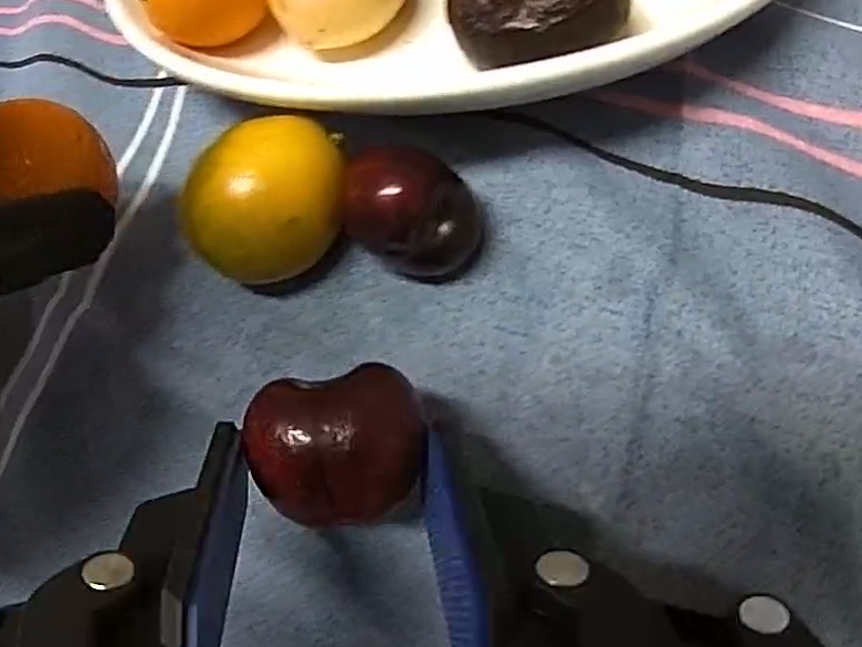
(1) Compared with 6.2 cm, is the yellow fruit @ (264,194) wider? True or false?
Solution: false
(2) On screen, must the yellow fruit @ (264,194) move down or up to reach the white plate @ (423,54)?
Solution: up
(3) The yellow fruit @ (264,194) stays where it is. Does the white plate @ (423,54) need to be moved left or right to reach it?
Solution: left
